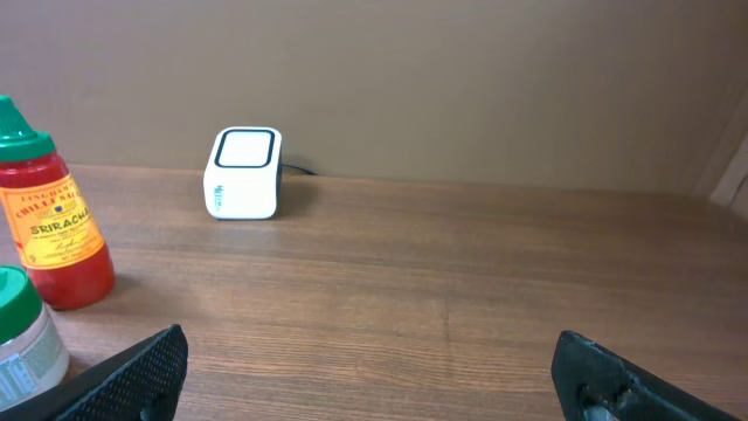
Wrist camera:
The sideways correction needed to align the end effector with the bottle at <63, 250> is 25.7 cm left.
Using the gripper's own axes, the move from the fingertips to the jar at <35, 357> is 21.6 cm left, 11.6 cm down and 10.7 cm forward.
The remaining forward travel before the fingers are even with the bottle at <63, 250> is 19.6 cm.
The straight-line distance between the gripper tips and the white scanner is 42.6 cm.
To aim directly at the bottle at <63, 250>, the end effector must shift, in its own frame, down.
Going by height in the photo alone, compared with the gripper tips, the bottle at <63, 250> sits higher.
